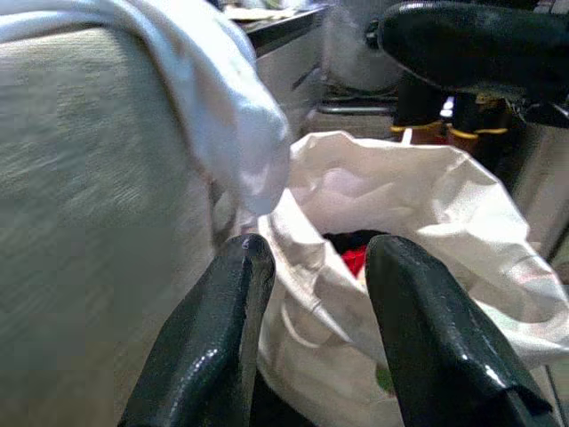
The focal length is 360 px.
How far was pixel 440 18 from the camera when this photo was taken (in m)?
0.126

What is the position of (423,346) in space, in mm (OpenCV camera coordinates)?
(25, 24, 66)

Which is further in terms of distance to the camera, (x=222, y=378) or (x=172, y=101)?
(x=172, y=101)

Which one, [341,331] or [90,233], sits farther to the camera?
[341,331]

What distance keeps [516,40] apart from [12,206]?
0.600ft

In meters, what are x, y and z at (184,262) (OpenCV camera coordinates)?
(-0.069, 0.030, 0.244)

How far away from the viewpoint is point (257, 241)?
0.096 m

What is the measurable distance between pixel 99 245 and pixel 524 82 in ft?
0.604

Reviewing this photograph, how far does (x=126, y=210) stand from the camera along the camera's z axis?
0.177m

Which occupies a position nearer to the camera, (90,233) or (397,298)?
(397,298)

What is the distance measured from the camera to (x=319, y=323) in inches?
15.29

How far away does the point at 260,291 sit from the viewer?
0.088 metres

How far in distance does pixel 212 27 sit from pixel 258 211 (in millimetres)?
114

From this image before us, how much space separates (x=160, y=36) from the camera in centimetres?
17.1

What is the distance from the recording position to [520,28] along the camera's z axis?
4.82 inches

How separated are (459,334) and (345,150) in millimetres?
564

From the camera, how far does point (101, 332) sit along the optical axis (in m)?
0.171

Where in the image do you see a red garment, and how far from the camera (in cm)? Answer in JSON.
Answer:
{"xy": [356, 260], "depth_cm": 64.3}
